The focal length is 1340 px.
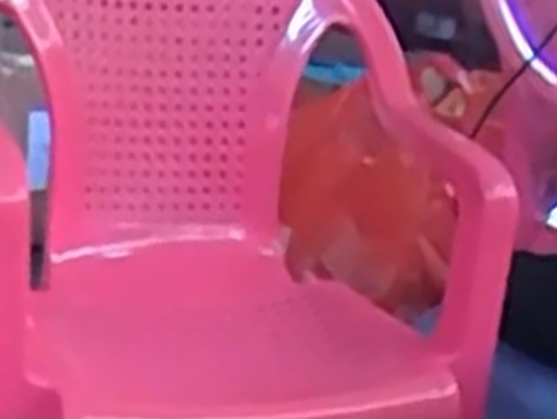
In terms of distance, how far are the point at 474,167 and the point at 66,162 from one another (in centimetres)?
41.2

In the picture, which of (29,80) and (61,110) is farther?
(29,80)

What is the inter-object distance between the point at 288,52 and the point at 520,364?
0.437 metres

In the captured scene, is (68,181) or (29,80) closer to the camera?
(68,181)

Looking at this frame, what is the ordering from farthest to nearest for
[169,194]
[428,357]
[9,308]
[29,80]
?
[29,80], [169,194], [428,357], [9,308]

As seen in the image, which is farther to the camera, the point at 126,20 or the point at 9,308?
the point at 126,20

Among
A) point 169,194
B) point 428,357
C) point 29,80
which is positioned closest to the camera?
point 428,357

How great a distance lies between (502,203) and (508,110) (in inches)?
32.66

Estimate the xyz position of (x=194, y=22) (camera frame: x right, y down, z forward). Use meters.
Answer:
(-0.093, -0.206, 1.495)

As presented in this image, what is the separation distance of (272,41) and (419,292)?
503mm

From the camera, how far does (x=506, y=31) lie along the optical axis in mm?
1911

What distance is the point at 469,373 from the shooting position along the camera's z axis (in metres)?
1.299

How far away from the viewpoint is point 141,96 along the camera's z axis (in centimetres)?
147.8

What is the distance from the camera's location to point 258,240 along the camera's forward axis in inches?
59.55

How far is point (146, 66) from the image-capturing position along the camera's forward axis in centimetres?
148.6

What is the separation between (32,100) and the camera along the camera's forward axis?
2227 millimetres

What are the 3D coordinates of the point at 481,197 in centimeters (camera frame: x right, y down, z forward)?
(19.6, -1.1, 129.3)

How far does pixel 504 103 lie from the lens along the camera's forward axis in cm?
214.1

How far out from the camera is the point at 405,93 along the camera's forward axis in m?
1.507

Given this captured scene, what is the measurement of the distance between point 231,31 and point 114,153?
0.188 meters

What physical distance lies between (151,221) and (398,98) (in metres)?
0.310

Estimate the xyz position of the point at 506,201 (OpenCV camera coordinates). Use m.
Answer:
(0.221, -0.008, 1.302)

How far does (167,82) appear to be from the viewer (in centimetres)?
148.1
